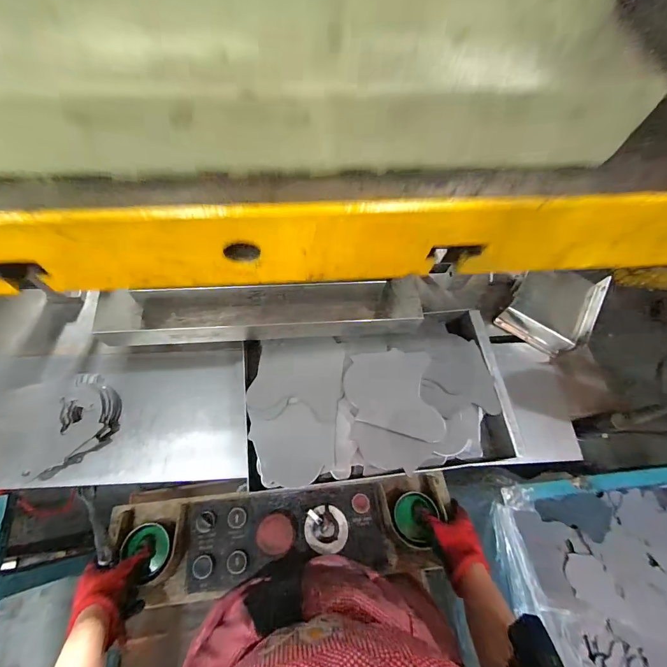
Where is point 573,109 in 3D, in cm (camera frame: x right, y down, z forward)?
(12.9, -12.2, 20.2)

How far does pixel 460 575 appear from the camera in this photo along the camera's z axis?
502mm

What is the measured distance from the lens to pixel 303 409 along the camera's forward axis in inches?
21.13

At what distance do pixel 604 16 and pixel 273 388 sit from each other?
48.4cm

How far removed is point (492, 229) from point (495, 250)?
2.4 centimetres

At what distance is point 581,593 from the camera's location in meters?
0.993

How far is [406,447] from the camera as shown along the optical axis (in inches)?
20.43

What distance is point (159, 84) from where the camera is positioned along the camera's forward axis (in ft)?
0.545

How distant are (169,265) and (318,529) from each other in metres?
0.504

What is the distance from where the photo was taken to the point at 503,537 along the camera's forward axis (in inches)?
35.54

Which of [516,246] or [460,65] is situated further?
[516,246]

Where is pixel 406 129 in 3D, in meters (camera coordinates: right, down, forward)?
(0.038, -0.109, 0.194)

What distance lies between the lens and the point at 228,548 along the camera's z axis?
56.7cm

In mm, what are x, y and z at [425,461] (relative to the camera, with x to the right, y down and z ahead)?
(125, 179, 521)

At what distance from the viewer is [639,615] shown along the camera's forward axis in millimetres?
980

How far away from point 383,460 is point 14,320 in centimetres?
66.4

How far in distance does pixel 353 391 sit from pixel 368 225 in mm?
350

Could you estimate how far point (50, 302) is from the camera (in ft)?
2.084

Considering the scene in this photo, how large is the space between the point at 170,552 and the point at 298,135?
0.598m

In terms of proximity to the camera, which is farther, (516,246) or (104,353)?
(104,353)

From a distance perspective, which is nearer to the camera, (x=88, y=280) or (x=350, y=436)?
(x=88, y=280)

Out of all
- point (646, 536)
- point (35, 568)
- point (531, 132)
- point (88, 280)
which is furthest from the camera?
point (646, 536)

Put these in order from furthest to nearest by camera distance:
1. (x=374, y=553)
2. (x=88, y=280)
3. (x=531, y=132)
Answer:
(x=374, y=553), (x=88, y=280), (x=531, y=132)
